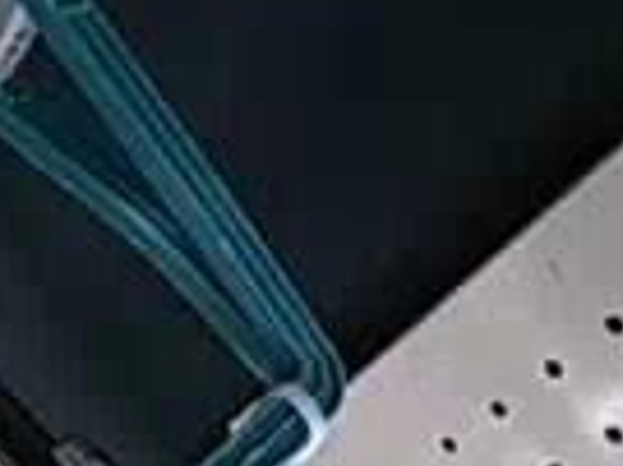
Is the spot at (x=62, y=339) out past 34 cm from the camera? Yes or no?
yes

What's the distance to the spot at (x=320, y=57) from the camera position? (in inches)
14.5 in

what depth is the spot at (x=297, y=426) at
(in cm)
19.4 cm

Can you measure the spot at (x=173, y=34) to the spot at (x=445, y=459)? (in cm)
19.5 cm

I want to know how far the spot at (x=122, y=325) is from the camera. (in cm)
50.1 cm

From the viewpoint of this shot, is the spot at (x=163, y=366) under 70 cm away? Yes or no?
yes

